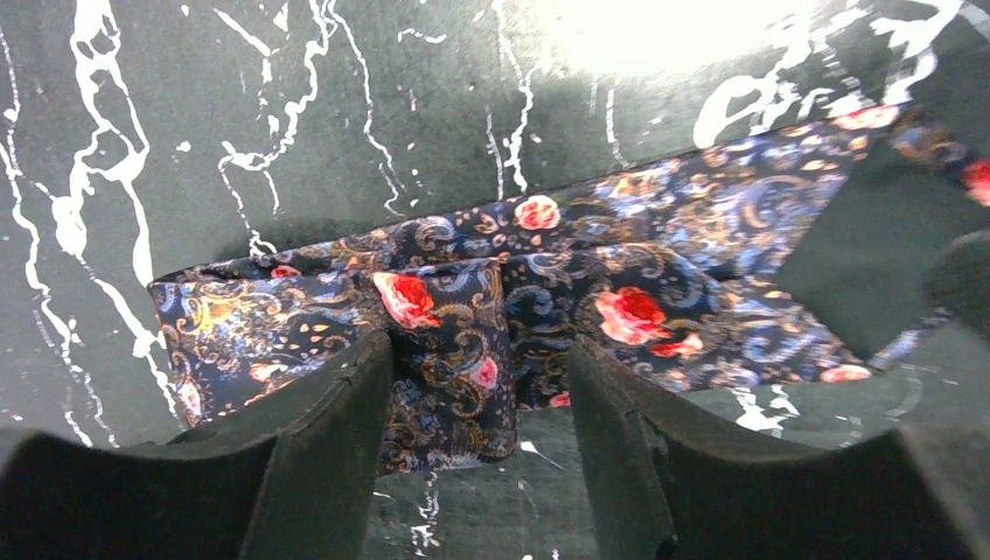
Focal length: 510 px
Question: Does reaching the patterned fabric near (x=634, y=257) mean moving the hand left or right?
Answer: Right.

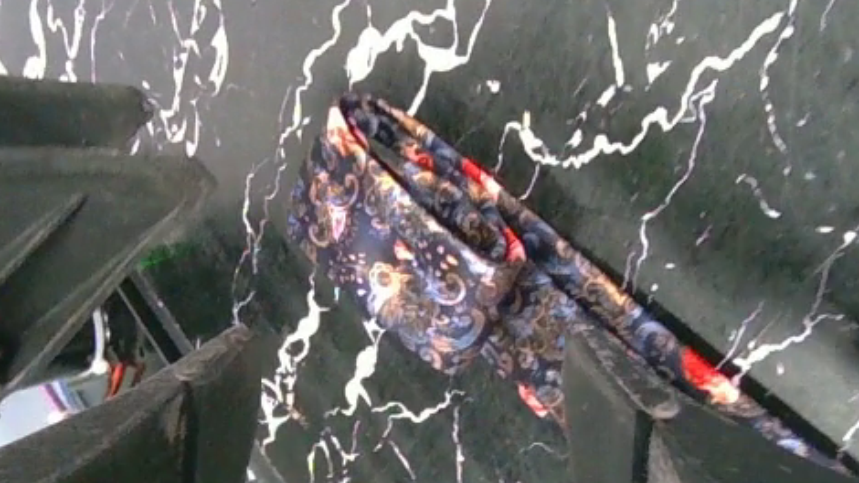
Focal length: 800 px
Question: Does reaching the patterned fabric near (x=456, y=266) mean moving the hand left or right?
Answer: Right.

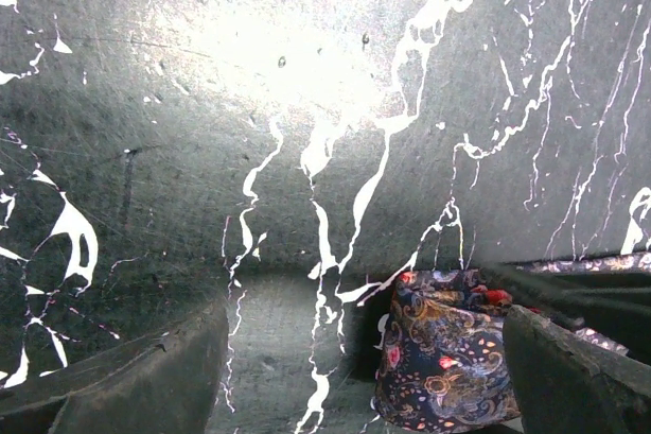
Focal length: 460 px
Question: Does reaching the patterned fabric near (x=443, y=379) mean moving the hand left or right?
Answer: Right.

